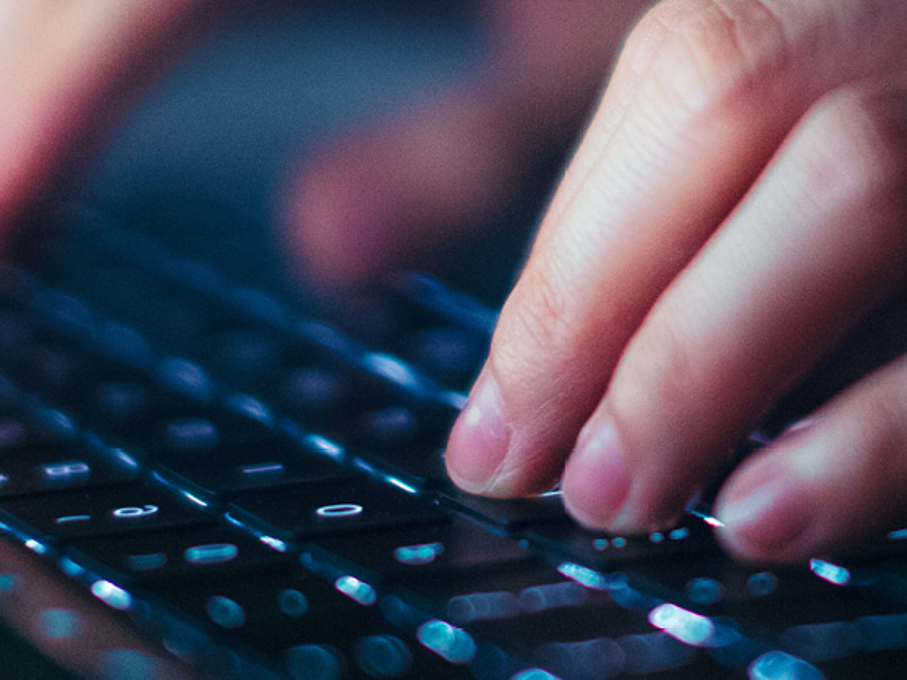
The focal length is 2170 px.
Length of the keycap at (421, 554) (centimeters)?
1.7 cm
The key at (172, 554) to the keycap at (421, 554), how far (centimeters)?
1.7 cm
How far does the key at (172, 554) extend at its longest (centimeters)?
1.6 cm
